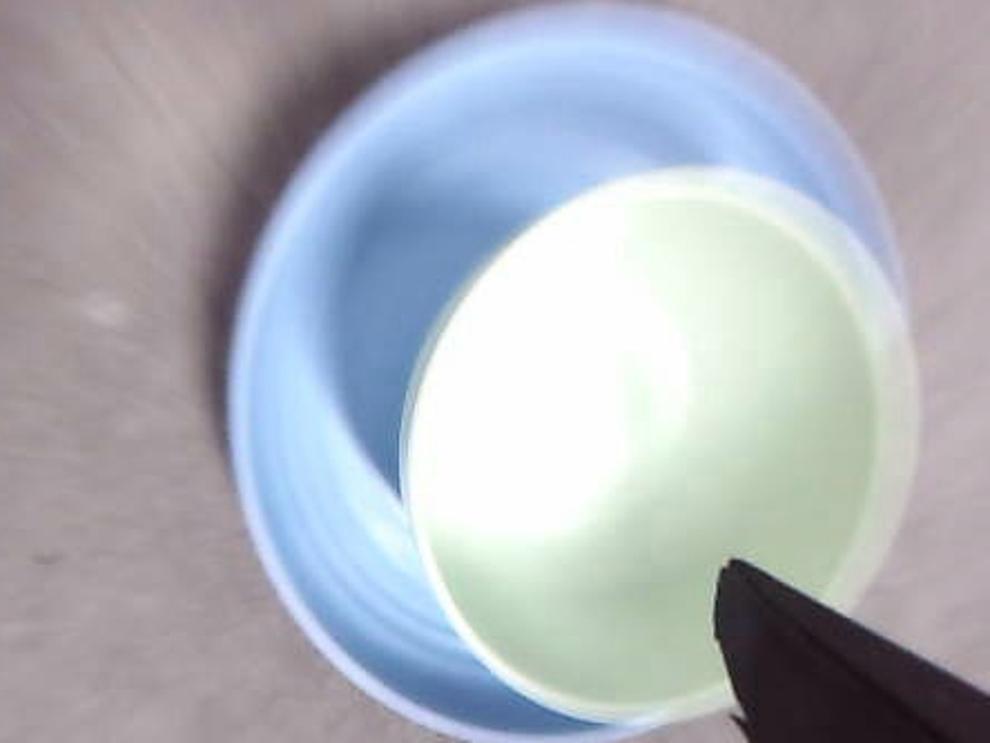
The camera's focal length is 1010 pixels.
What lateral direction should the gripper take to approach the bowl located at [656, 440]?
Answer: right
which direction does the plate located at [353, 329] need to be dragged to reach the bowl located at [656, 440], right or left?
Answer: right
